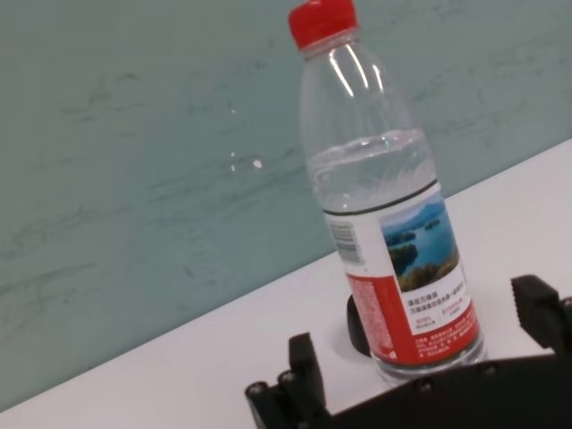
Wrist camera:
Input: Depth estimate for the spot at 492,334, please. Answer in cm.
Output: 35.6 cm
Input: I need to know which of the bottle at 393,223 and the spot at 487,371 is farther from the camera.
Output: The bottle at 393,223
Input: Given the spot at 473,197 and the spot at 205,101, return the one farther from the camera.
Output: The spot at 473,197
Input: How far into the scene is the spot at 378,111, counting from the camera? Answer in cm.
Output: 25.8 cm
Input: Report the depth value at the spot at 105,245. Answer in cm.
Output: 50.4 cm
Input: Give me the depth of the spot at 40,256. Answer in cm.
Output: 48.3 cm
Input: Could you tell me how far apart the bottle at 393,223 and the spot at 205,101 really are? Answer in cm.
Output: 32.0 cm
